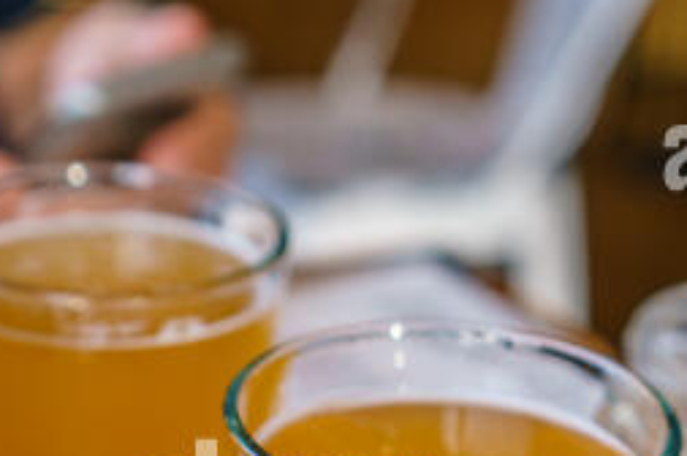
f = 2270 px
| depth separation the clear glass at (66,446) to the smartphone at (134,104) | 22.9 centimeters |
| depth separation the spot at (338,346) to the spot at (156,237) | 8.9 centimeters |
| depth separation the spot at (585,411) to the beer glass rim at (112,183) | 10.1 centimeters |
